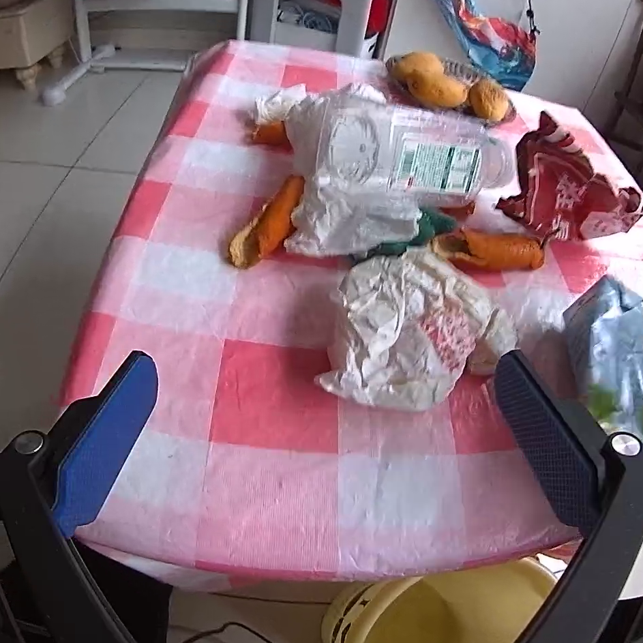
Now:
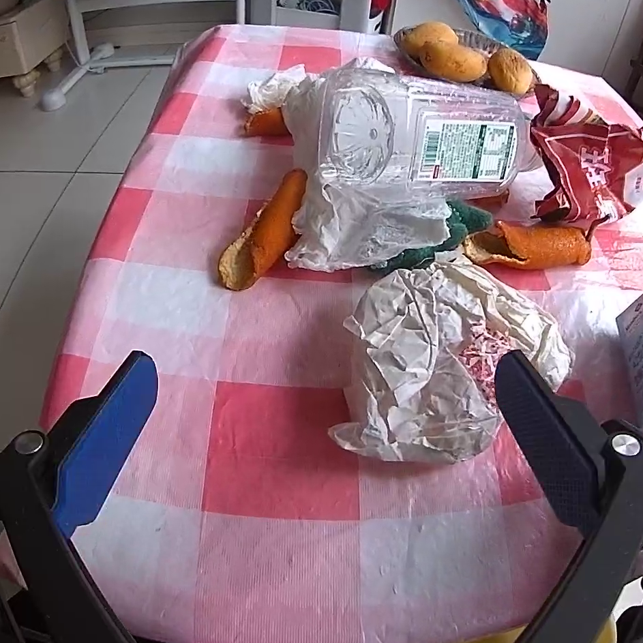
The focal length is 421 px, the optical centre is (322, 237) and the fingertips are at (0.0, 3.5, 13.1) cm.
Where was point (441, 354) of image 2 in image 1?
[406, 322]
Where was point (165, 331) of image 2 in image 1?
[182, 297]
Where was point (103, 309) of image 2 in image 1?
[129, 277]
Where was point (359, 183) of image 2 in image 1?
[347, 188]
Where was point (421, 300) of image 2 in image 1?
[393, 280]
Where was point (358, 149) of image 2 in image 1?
[349, 161]
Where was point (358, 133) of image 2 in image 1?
[350, 147]
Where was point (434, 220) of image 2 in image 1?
[406, 220]
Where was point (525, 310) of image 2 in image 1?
[477, 295]
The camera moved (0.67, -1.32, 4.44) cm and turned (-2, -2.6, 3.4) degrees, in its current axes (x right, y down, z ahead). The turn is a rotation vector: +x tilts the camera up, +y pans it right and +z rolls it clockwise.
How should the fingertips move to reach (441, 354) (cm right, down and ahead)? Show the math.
Match in image 1: (406, 322)
Lens distortion: too large to triangulate
Depth by eye ≈ 14.8 cm
Right of the camera ≈ 4.4 cm
Down from the camera ≈ 4.4 cm
Offset = (right, down, depth) - fingertips = (4.4, 4.4, 14.8) - (0.0, 3.5, 13.1) = (4.4, 0.9, 1.7) cm
Would closing now pinch that exact spot? maybe
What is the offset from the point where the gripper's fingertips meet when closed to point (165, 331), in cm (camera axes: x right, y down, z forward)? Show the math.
Match in image 1: (182, 297)
Lens distortion: too large to triangulate
Depth by eye ≈ 17.4 cm
Right of the camera ≈ -7.0 cm
Down from the camera ≈ 4.1 cm
Offset = (right, down, depth) - fingertips = (-7.0, 4.1, 17.4) - (0.0, 3.5, 13.1) = (-7.0, 0.6, 4.3) cm
Would closing now pinch that exact spot? no
